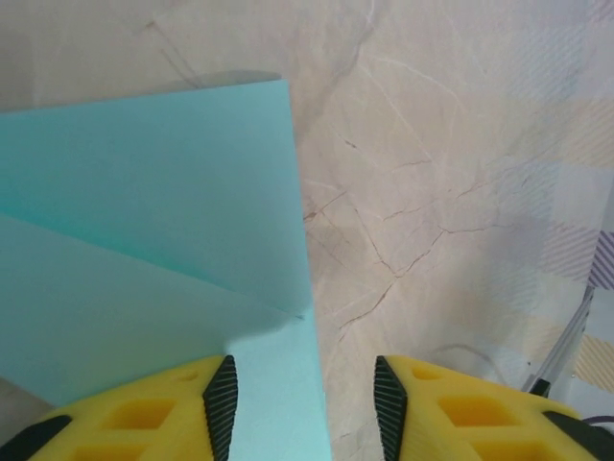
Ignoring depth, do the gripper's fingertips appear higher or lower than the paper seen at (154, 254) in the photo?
Lower.
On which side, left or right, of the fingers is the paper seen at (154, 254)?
Left.
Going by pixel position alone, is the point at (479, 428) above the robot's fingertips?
No.
